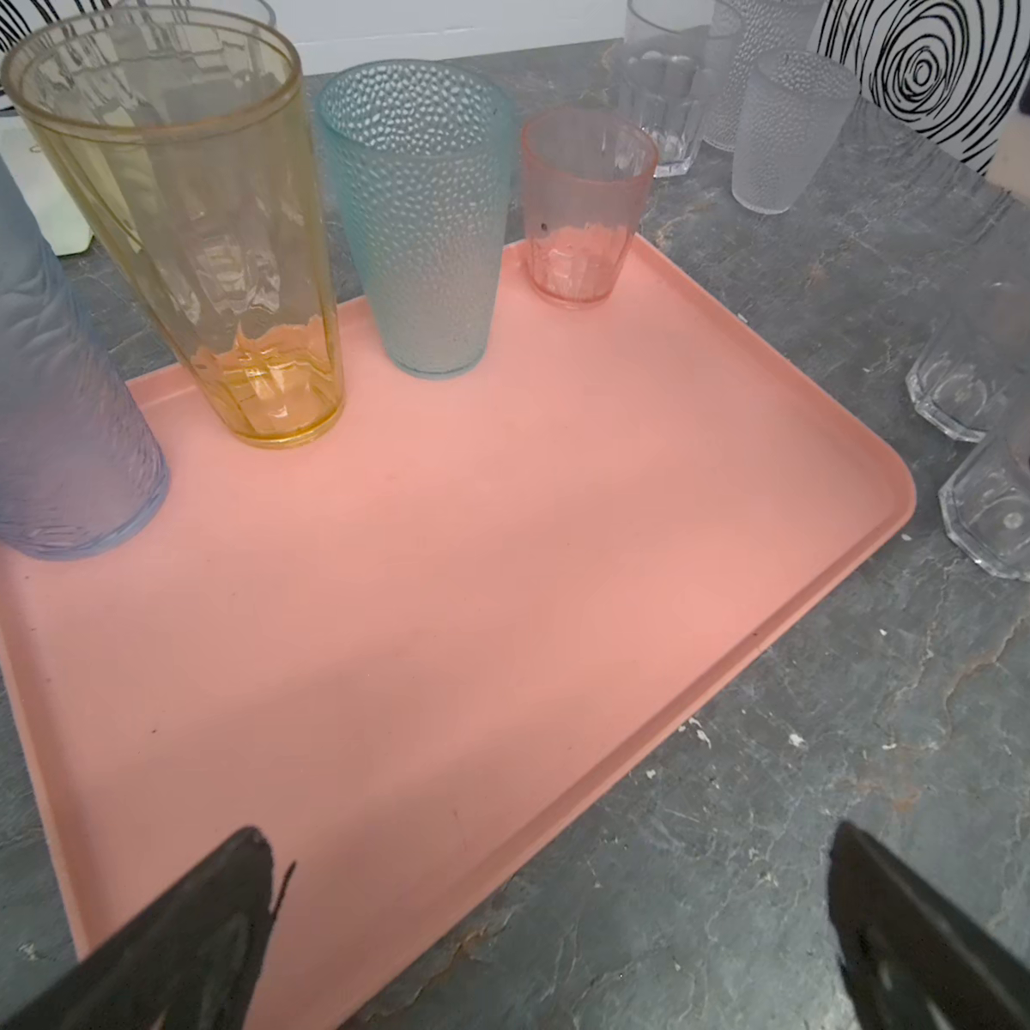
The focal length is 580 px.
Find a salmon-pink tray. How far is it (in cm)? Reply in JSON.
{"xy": [446, 668], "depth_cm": 23.4}
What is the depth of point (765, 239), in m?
0.43
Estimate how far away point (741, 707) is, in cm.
24.1
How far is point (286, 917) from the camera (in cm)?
18.6
